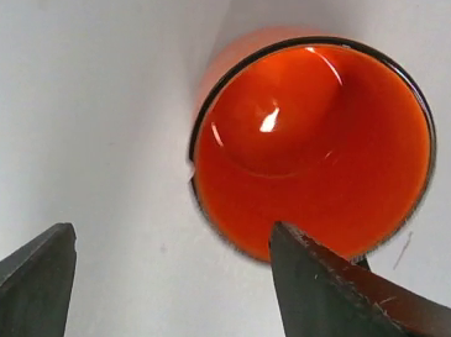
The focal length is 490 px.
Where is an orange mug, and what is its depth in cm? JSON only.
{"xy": [313, 133], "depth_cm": 24.9}
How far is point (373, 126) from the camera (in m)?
0.21
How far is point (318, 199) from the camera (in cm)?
22.5
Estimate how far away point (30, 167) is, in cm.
26.9
